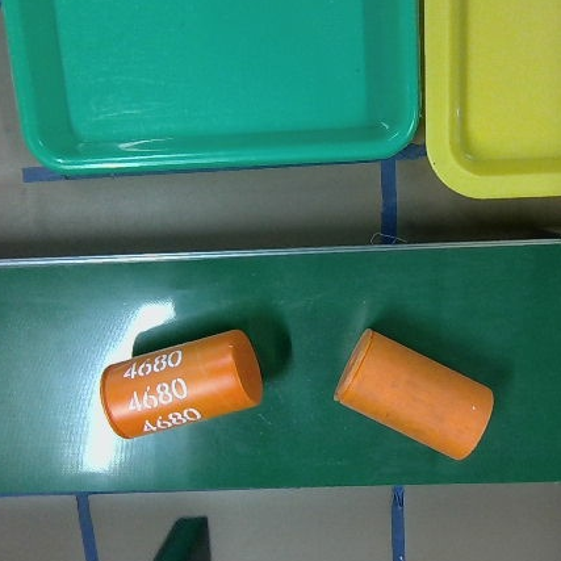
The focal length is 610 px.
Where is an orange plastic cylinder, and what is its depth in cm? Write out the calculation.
Location: (398, 386)
Opposite edges: (348, 363), (484, 430)
Apparent size = √((484 - 348)² + (430 - 363)²) = 152 px
Real size ≈ 8.3 cm
Distance from the camera = focal length · real size / apparent size = 610 · 8.3 / 152 = 33.3 cm
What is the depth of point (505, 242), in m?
0.354
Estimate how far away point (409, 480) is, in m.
0.387
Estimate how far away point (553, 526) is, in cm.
46.6
